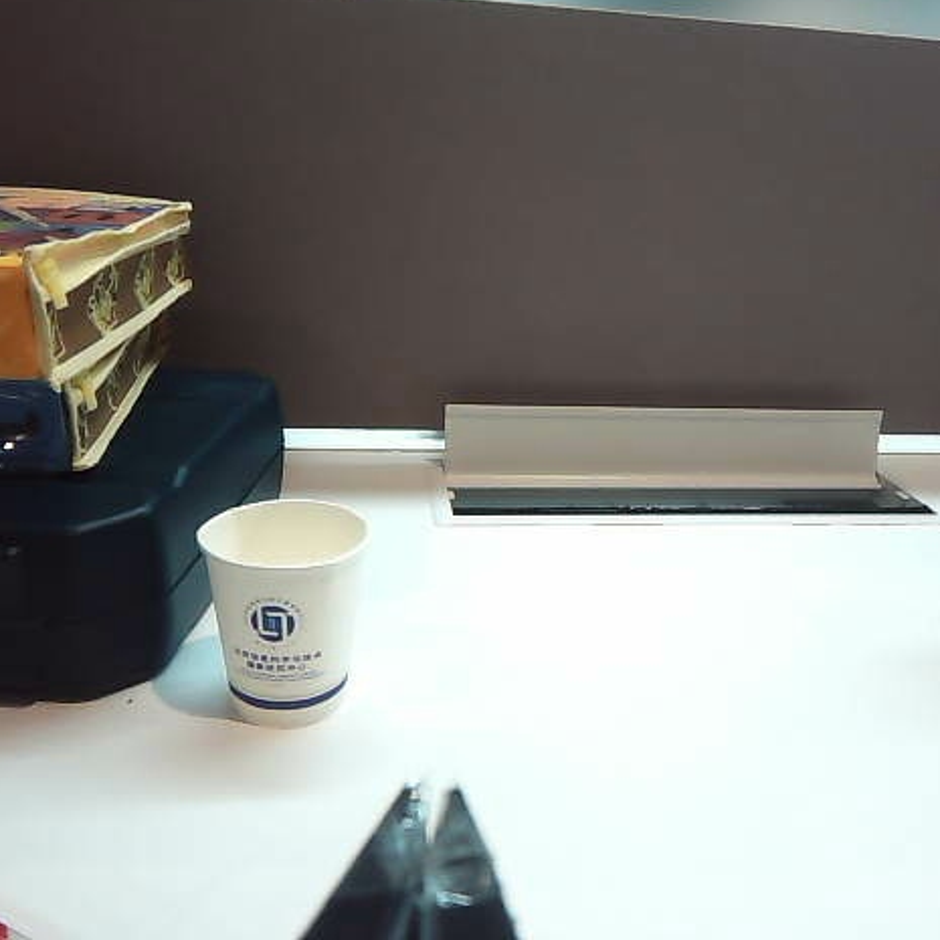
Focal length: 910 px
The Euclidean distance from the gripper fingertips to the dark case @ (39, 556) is 14.2 inches.
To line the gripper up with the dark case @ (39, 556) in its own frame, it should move 7.9 inches left and 6.0 inches down.
